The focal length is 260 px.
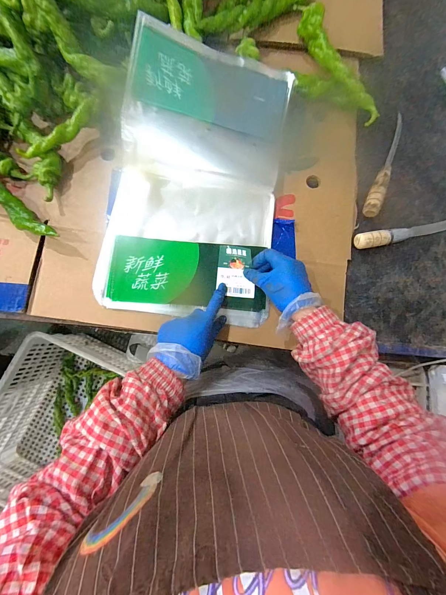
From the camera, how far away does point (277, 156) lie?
1.353 ft

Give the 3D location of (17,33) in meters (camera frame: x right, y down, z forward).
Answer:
(-0.272, -0.350, 0.344)

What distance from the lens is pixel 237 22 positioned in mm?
408

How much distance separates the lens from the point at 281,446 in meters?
0.20

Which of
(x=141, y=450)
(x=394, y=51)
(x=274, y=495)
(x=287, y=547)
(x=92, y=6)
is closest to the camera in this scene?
(x=287, y=547)

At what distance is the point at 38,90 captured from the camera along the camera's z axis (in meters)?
0.39

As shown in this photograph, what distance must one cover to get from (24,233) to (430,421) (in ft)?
1.93

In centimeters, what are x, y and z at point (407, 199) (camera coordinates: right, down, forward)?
(30.9, -16.4, 43.5)

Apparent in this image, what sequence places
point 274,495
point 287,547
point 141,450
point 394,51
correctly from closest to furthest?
point 287,547 → point 274,495 → point 141,450 → point 394,51

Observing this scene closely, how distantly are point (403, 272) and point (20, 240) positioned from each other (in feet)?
2.00

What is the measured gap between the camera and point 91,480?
0.25m

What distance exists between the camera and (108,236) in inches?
16.21

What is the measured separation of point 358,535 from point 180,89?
20.54 inches

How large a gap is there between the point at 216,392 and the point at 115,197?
33.9 centimetres

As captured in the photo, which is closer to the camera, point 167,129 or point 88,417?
point 88,417

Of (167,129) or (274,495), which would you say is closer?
(274,495)

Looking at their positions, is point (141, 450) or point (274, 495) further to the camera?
point (141, 450)

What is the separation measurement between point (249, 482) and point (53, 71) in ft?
1.89

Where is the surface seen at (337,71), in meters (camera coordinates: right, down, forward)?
(0.175, -0.344, 0.396)

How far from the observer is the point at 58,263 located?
414 millimetres

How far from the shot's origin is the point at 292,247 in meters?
0.42

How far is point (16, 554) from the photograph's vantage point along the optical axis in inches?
7.61
